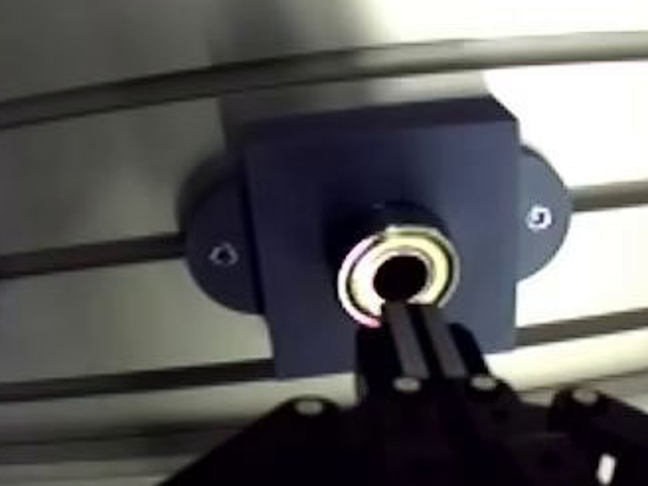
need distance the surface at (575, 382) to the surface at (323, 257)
4.8 in
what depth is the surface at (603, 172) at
9.2 in
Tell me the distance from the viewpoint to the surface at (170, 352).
9.8 in
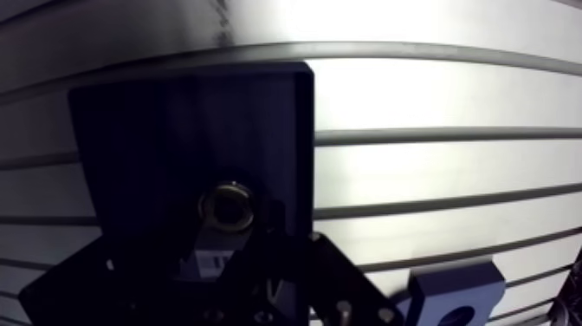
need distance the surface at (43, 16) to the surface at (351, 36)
7.3 in
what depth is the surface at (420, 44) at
6.6 in
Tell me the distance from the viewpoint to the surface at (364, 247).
8.7 in
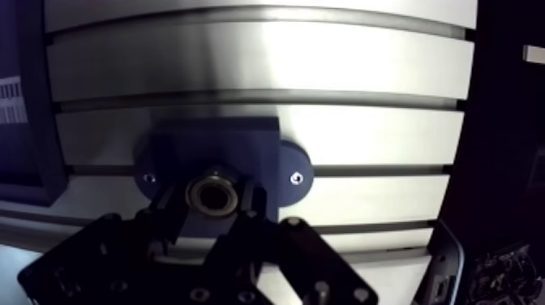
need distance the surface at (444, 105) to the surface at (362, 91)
2.7 in
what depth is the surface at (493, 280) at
56.0 in
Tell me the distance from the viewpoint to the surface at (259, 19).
6.6 in
